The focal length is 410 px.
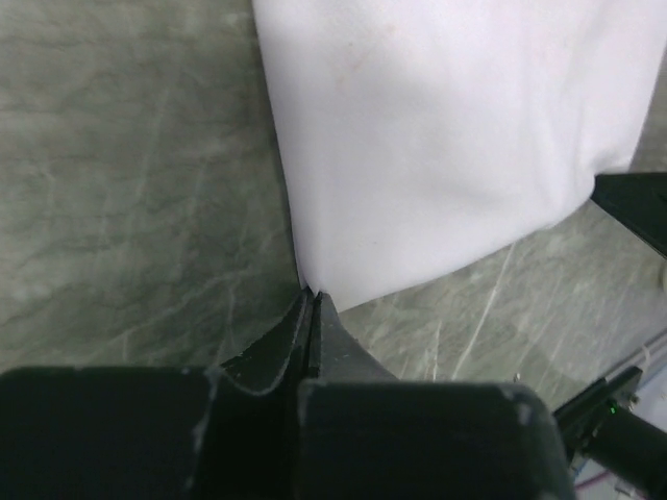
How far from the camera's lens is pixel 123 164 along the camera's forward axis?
104 millimetres

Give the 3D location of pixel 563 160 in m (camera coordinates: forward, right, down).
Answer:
(0.196, 0.112, -0.045)

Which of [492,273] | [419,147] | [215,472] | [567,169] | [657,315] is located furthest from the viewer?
[657,315]

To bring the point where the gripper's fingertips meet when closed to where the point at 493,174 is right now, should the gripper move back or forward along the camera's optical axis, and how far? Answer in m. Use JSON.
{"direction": "forward", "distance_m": 0.020}

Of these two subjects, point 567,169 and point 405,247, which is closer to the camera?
point 405,247

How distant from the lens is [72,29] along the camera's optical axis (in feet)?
0.293

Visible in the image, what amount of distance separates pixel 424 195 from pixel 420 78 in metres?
0.042

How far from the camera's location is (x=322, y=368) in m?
0.079

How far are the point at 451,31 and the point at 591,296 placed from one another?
0.886 feet

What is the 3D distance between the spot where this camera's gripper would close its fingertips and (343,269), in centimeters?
1.5

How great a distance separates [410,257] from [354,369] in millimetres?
91

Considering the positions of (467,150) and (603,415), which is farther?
(603,415)

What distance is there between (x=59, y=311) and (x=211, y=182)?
5.3 cm

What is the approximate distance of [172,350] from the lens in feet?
0.425

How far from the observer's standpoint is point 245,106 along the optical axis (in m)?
0.117

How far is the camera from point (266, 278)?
0.461 feet

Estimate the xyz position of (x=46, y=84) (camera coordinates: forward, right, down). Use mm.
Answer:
(90, -64, -37)

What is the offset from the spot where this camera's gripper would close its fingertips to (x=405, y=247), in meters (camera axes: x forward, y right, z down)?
(0.011, 0.035, -0.020)

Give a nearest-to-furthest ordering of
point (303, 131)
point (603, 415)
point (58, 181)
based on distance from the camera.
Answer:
point (58, 181) → point (303, 131) → point (603, 415)

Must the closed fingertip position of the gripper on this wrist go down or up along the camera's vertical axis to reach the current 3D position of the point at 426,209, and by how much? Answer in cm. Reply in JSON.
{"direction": "up", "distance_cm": 3.4}

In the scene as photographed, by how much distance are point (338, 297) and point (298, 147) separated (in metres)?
0.059

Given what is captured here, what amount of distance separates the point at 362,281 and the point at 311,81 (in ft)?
0.244

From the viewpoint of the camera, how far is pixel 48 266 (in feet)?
0.334

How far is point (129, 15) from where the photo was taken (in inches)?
3.71

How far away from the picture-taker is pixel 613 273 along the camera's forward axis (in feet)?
1.089

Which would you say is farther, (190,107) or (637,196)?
(637,196)

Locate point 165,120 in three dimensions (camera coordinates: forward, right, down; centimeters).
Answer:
(10.6, -4.4, -3.5)
